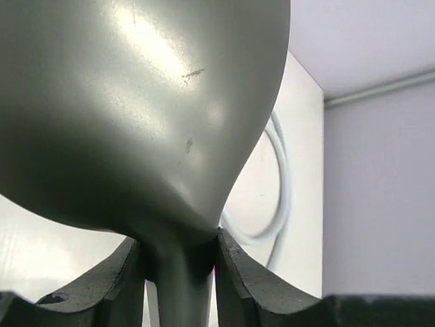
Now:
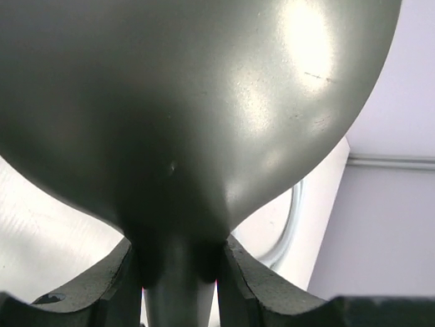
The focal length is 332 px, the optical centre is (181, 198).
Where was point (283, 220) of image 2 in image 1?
[274, 188]
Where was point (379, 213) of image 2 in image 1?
[371, 146]
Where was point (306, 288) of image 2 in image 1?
[322, 244]
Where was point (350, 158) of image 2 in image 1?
[326, 100]
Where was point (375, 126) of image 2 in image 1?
[337, 62]
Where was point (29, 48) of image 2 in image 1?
out of view
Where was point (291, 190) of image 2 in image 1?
[273, 155]
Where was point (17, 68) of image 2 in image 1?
out of view
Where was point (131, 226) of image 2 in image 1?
on the gripper
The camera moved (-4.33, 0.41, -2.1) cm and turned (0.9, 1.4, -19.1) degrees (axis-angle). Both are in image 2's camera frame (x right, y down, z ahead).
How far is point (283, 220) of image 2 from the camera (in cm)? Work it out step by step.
Match in image 1: (274, 188)
Lens distortion: small
Corrected for the turn = (274, 188) rotated by (-0.9, -1.4, 19.1) degrees = (263, 223)
Parallax in x = 263 - 283 = -20 px
Pixels from centre = 263 - 181 = 82 px
Depth = (focal length * move right - pixels from centre * move ahead) / parallax = (332 * (-4.33) - 82 * (-2.1)) / (-20) = (-1437.56 - (-172.2)) / (-20) = -1265.36 / (-20) = 63.3 cm
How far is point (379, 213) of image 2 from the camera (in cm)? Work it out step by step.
Match in image 1: (371, 146)
Lens distortion: small
Corrected for the turn = (371, 146) rotated by (-0.9, -1.4, 19.1) degrees = (366, 215)
Parallax in x = 366 - 379 = -13 px
Pixels from centre = 366 - 181 = 185 px
Depth = (focal length * move right - pixels from centre * move ahead) / parallax = (332 * (-4.33) - 185 * (-2.1)) / (-13) = (-1437.56 - (-388.5)) / (-13) = -1049.06 / (-13) = 80.7 cm
